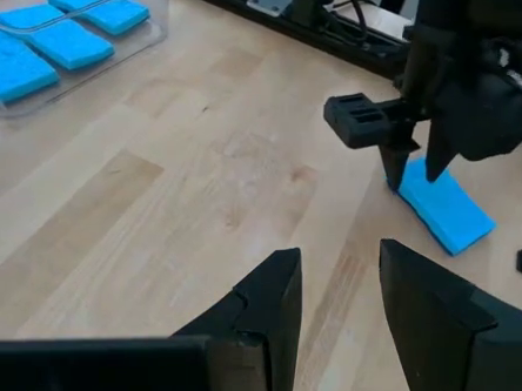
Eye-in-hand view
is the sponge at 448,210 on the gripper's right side Yes.
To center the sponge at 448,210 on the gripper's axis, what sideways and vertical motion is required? Move 136 millimetres to the right and 97 millimetres down.
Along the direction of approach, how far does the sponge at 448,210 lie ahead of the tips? The sponge at 448,210: 255 millimetres.
